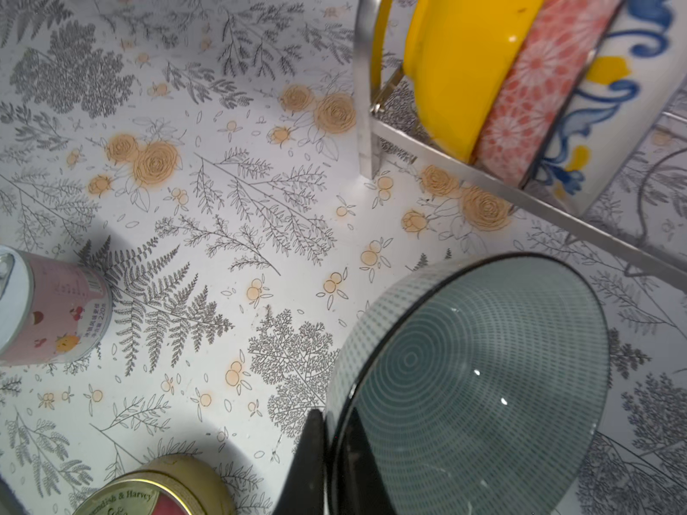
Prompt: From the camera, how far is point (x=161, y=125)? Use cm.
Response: 26.5

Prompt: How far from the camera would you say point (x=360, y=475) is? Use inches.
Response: 2.6

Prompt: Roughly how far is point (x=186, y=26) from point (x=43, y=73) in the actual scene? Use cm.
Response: 15.9

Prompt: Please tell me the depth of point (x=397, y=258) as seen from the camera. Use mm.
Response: 224

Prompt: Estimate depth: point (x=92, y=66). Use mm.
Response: 287

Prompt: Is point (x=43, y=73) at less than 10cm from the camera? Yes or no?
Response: No

